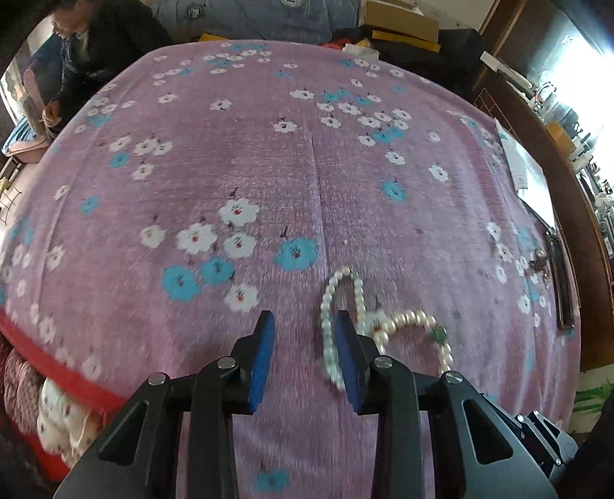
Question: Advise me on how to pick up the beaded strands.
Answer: Pinch a strand gently and lift it slowly so the string doesn't snag or snap.

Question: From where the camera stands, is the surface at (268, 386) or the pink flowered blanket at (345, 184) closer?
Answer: Of the surface at (268, 386) and the pink flowered blanket at (345, 184), the lower depth value goes to the surface at (268, 386).

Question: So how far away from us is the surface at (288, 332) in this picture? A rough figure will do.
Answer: From the lens, the surface at (288, 332) is about 137 mm away.

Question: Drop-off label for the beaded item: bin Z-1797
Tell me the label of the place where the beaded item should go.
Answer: Bin Z-1797

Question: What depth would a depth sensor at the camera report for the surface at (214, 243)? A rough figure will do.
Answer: The surface at (214, 243) has a depth from the camera of 149 mm.

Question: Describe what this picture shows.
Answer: A black gripper with blue-tipped fingers reaches over a purple flowered cloth on which strings of pale beads lie, with a person and assorted household items around the edges.

